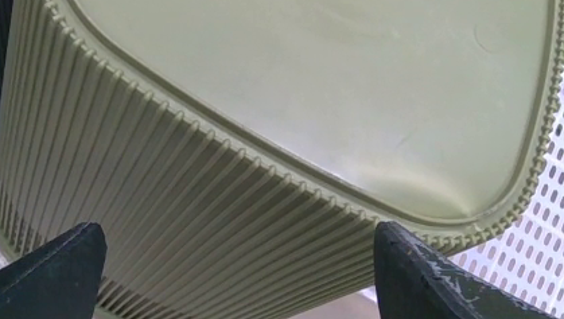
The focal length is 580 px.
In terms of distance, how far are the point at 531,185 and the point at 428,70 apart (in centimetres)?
5.5

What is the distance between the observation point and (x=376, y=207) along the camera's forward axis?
183 mm

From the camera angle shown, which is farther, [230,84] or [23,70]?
[23,70]

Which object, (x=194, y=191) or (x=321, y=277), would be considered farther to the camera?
(x=321, y=277)

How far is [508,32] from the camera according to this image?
23.2 cm

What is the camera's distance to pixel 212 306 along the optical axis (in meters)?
0.32

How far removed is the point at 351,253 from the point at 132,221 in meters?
0.10

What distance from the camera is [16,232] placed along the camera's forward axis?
0.36 metres

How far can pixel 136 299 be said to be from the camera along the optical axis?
0.36 metres

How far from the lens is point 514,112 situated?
21.8cm

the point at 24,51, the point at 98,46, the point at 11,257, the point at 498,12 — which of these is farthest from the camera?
the point at 11,257

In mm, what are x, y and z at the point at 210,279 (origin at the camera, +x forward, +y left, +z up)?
(276, 34, -57)

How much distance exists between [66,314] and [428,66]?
0.15m

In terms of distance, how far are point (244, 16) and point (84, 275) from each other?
95 millimetres

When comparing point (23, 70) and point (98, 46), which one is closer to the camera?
point (98, 46)

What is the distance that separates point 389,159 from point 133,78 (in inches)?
3.32

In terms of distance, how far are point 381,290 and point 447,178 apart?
70 mm

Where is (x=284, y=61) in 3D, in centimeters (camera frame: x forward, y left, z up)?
(18.4, -0.1, 3.1)

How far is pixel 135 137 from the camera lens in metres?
0.19

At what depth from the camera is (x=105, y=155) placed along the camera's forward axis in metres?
0.20

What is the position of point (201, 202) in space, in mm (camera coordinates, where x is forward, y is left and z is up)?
(205, 29, -15)

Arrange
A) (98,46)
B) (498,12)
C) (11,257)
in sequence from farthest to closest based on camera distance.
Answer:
(11,257), (498,12), (98,46)

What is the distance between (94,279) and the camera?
0.14 meters
